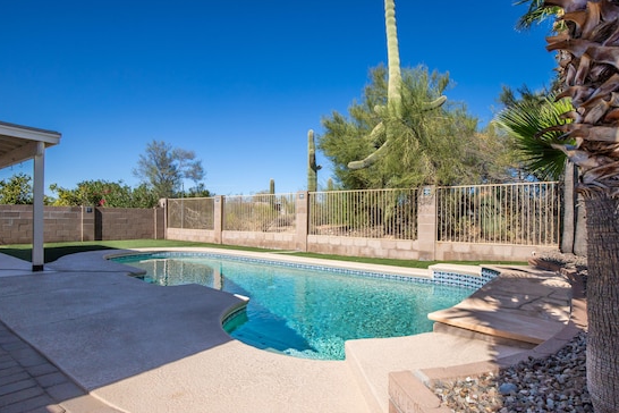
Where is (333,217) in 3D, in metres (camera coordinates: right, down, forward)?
(0.88, 0.39, 12.27)

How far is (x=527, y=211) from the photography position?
8629 mm

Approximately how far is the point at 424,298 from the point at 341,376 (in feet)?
13.6

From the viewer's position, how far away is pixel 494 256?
29.5 ft

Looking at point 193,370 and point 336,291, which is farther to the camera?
point 336,291

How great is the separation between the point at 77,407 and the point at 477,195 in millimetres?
9632

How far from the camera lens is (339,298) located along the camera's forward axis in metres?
6.64

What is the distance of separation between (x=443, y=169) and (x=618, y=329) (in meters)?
9.43

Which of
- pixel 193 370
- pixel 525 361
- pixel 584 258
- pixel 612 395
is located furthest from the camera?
pixel 584 258

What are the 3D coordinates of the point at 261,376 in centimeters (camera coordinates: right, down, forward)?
(-40, 142, 280)

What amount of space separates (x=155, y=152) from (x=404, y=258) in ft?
102

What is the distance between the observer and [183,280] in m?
8.54

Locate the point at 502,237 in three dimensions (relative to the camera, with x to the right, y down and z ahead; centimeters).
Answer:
(515, 83, 904)

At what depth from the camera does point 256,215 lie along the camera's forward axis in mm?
14701

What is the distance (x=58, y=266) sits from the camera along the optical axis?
8.56 m

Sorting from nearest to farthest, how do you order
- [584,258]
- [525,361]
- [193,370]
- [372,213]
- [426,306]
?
[525,361], [193,370], [426,306], [584,258], [372,213]

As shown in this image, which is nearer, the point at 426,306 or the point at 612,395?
the point at 612,395

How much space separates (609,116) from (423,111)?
997 cm

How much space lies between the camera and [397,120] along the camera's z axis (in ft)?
35.8

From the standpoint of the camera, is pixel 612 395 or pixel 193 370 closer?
pixel 612 395

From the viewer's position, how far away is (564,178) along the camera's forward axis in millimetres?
8157

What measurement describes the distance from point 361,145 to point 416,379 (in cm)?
1209

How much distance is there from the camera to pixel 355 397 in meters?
2.51
